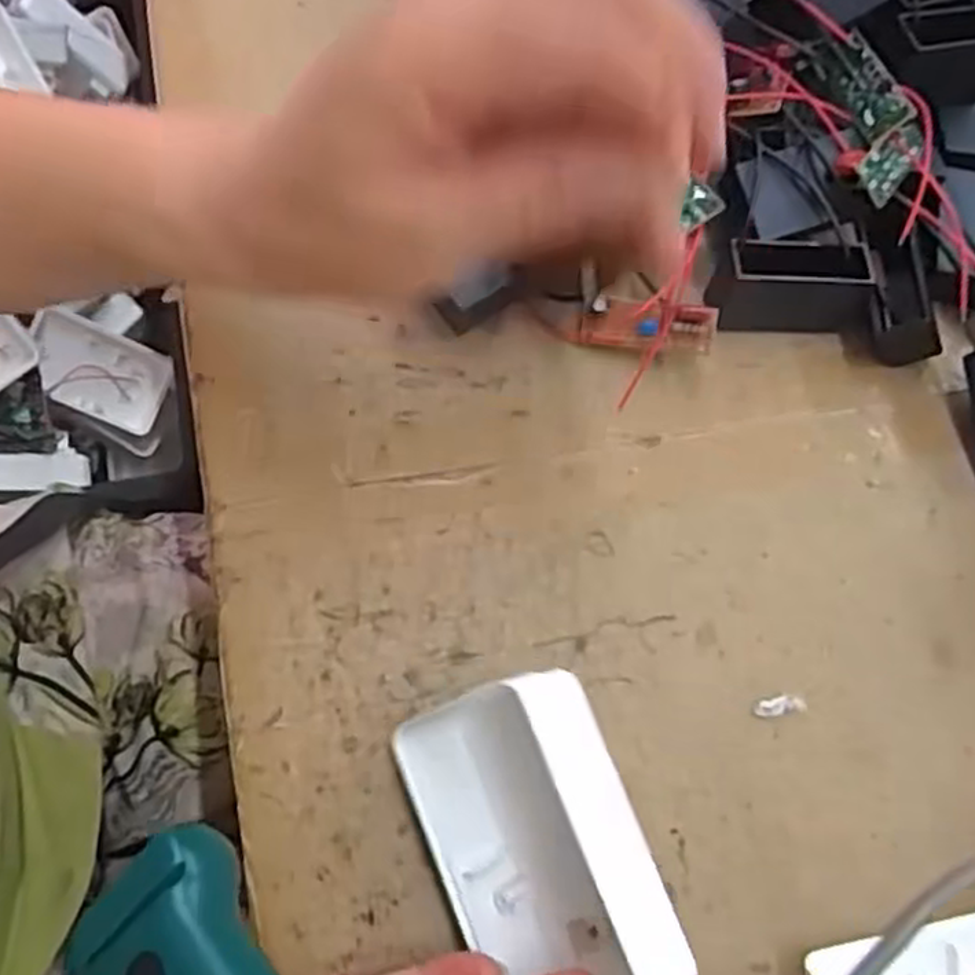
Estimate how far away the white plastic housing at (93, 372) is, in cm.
60.5
